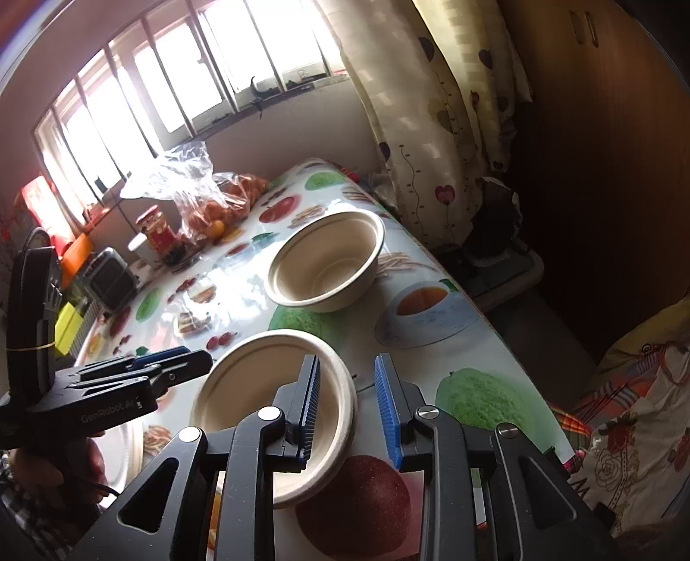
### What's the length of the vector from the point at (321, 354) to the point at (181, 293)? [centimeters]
35.6

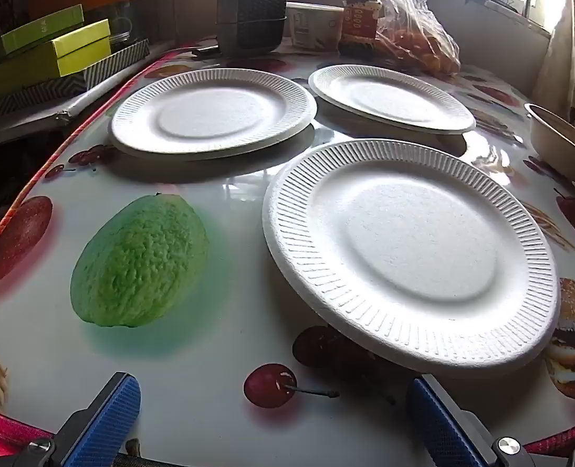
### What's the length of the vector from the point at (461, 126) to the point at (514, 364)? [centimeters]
23.9

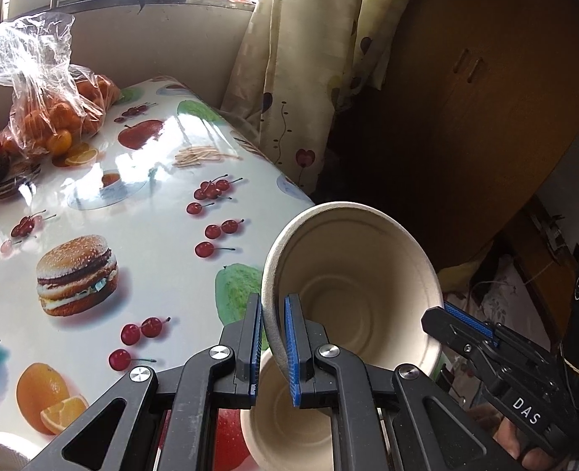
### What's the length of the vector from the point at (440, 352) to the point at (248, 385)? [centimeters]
12.8

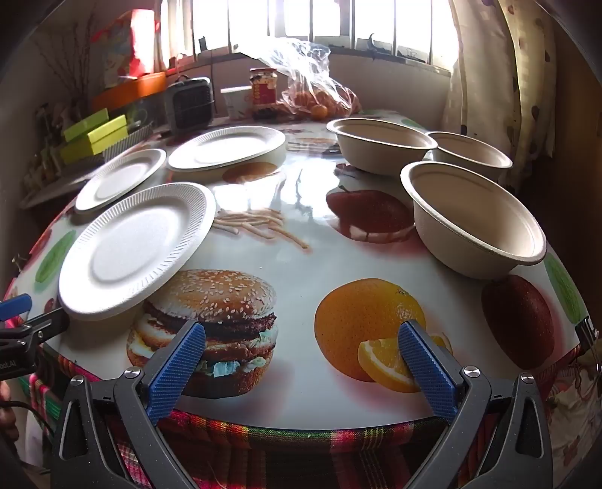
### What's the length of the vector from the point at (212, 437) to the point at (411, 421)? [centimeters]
9.4

